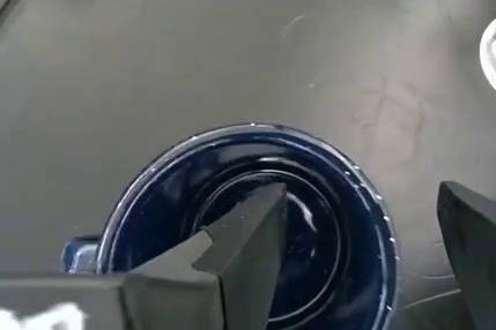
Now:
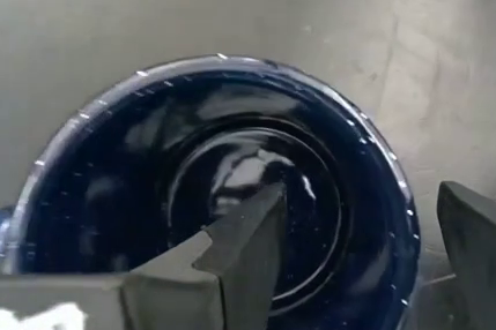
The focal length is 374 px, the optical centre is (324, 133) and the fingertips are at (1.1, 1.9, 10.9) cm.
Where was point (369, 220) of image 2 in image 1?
[363, 249]
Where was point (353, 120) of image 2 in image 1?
[347, 170]
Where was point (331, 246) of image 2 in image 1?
[332, 270]
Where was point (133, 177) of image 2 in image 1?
[169, 214]
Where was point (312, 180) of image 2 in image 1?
[314, 211]
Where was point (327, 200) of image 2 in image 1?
[327, 230]
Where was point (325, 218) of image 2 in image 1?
[325, 247]
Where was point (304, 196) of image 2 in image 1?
[307, 226]
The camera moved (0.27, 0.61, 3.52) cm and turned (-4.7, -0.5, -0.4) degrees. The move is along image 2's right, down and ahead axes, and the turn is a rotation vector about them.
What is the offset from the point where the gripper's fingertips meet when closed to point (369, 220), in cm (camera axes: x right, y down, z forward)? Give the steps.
Match in image 1: (363, 249)
Lens distortion: small
With the camera's turn undone = (363, 249) rotated by (4.7, 0.5, 0.4) degrees = (365, 216)
Shift in x = 365 − 369 = -4 px, too small to triangulate
Depth ≈ 13.4 cm
Right of the camera = (x − centre x) × depth ÷ focal length = (369 − 324) × 13.4 ÷ 374 = 1.6 cm
Down from the camera = (y − centre y) × depth ÷ focal length = (220 − 133) × 13.4 ÷ 374 = 3.1 cm
From the fingertips = (right, down, depth) − fingertips = (1.6, 3.1, 13.4) − (1.1, 1.9, 10.9) = (0.5, 1.2, 2.5) cm
Between the fingers? no
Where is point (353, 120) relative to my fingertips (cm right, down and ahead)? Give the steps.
Match in image 1: (347, 170)
Lens distortion: small
With the camera's turn undone = (347, 170) rotated by (4.7, 0.5, 0.4) degrees = (350, 139)
Shift in y = 139 − 120 = 19 px
Pixels from centre = 139 − 133 = 6 px
Depth = (focal length × move down − pixels from centre × move ahead) ÷ shift = (374 × 0.61 − 6 × 3.52) ÷ 19 = (228.14 − 21.12) ÷ 19 = 207.02 ÷ 19 = 10.9 cm
Right of the camera = (x − centre x) × depth ÷ focal length = (353 − 324) × 10.9 ÷ 374 = 0.8 cm
Down from the camera = (y − centre y) × depth ÷ focal length = (120 − 133) × 10.9 ÷ 374 = -0.4 cm
From the fingertips = (right, down, depth) − fingertips = (0.8, -0.4, 10.9) − (1.1, 1.9, 10.9) = (-0.3, -2.3, 0.0) cm
Between the fingers? no
